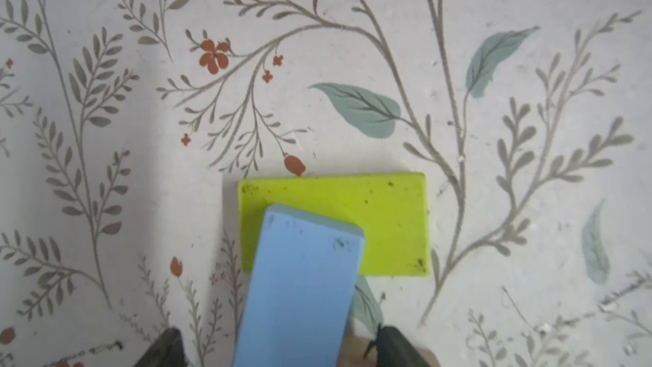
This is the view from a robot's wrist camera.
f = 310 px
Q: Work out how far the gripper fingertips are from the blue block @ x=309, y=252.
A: 3.1 cm
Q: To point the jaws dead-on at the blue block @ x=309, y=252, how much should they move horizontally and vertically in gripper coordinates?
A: 0.7 cm right and 2.9 cm up
